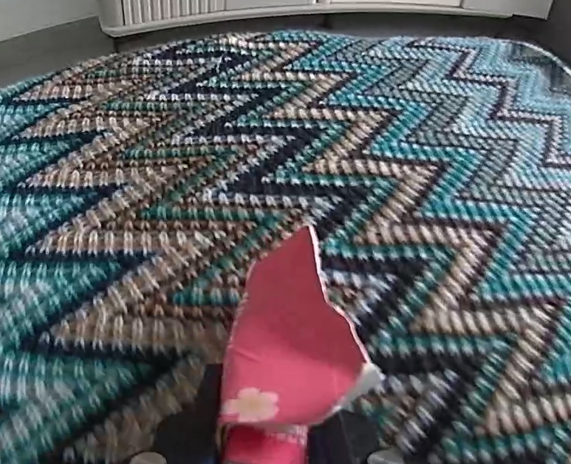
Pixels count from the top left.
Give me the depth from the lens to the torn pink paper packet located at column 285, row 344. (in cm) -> 10.0
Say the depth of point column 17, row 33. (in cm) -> 120.3
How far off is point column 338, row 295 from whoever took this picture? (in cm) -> 15.5
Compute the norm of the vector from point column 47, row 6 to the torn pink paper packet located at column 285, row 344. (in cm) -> 152.9
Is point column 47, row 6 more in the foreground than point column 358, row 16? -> yes
